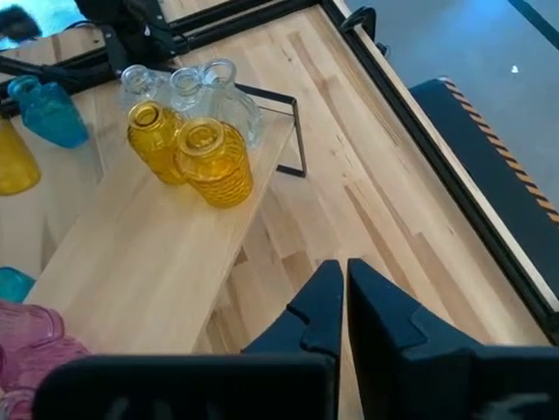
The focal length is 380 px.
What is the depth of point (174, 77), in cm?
41.7
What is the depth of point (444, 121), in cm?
162.5
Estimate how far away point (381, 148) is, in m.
0.618
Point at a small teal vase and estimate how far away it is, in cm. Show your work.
Position in the image: (51, 118)
Edge pixels: (25, 123), (70, 99)
Apparent size = √((70 - 25)² + (123 - 99)²) = 51 px
True size ≈ 7.6 cm
Depth = focal length × true size / apparent size = 380 × 7.6 / 51 = 56.6 cm
